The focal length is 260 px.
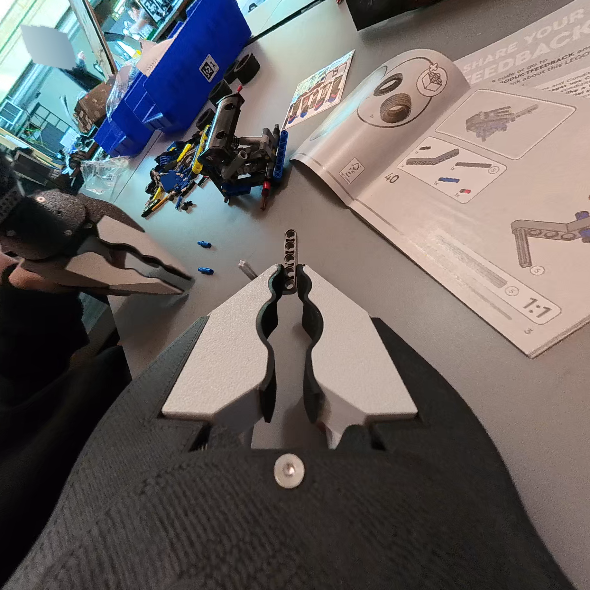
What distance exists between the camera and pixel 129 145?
0.782m

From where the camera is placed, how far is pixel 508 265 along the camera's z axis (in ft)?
0.390

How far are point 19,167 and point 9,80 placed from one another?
414.5cm

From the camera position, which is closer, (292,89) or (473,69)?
(473,69)

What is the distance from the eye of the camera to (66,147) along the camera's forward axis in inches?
161.72

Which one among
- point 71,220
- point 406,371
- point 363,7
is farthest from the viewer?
point 363,7

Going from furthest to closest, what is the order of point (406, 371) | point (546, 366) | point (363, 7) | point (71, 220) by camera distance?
point (363, 7) > point (71, 220) > point (546, 366) > point (406, 371)

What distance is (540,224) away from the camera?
117 millimetres

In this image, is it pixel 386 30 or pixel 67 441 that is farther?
pixel 386 30

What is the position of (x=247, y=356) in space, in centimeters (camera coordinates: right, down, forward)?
(-1.5, 1.9, 7.9)

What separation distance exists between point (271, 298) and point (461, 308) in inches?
3.56

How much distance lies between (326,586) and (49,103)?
6346 millimetres

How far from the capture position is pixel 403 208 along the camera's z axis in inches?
6.16

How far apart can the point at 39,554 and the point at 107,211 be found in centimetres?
28.8

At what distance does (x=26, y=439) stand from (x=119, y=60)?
4.503 metres

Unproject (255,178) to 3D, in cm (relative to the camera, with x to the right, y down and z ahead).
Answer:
(-4.1, -12.0, 26.4)

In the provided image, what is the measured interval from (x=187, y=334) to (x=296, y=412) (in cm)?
9.3

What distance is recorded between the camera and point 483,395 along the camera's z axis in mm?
108

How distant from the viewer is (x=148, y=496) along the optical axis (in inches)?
1.82

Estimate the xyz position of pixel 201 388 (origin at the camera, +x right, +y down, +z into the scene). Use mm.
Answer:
(-25, 25, 69)

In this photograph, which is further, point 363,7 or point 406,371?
point 363,7

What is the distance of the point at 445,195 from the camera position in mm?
146

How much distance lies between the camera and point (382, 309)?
0.480ft
